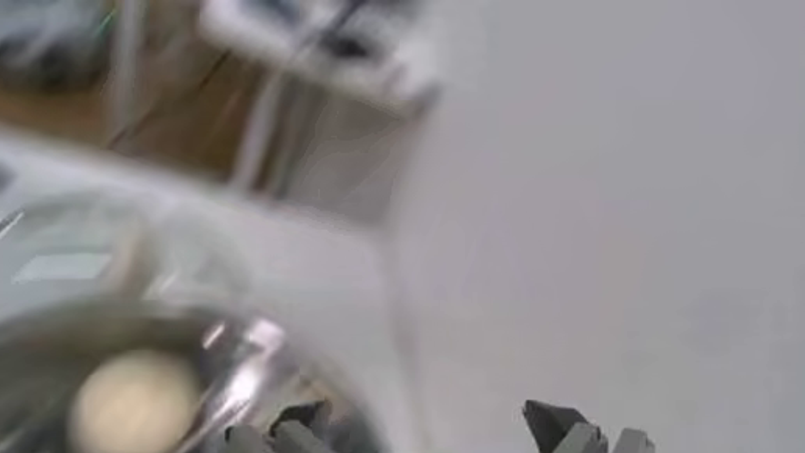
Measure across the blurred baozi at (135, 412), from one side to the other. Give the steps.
Actual size: about 7.6 cm
Opposite edges: (100, 365), (165, 452)
Apparent size = sqrt((165 - 100)^2 + (452 - 365)^2) = 109 px
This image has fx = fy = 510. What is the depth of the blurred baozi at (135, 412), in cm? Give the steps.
Depth = focal length * actual size / apparent size = 510 * 7.6 / 109 = 35.6 cm
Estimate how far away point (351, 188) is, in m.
1.162
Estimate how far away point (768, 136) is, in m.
0.327
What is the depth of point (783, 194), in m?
0.313
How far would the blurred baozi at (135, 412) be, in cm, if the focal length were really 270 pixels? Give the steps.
Depth = focal length * actual size / apparent size = 270 * 7.6 / 109 = 18.8 cm
